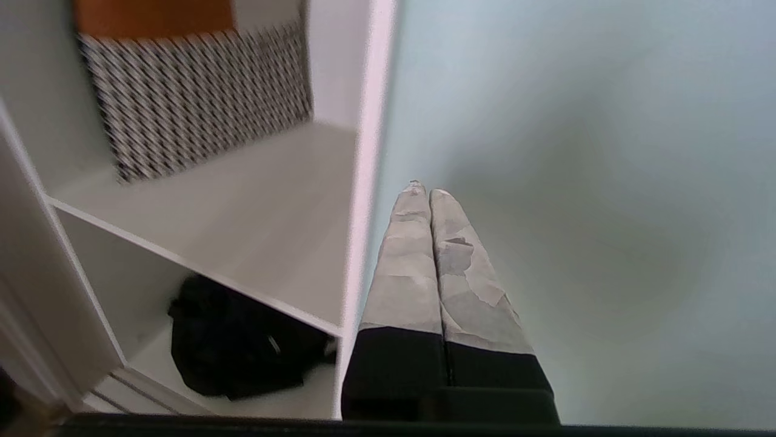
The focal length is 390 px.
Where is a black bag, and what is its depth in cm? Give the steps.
Location: (246, 349)
Edge pixels: (173, 321), (302, 382)
Size in pixels = sqrt((302 - 173)**2 + (382 - 321)**2) = 143 px
Real size ~ 31.3 cm
Distance from the camera = focal length * real size / size in pixels = 390 * 31.3 / 143 = 85.4 cm
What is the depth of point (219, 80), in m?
0.618
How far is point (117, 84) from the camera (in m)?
0.517
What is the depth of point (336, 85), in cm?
80.1
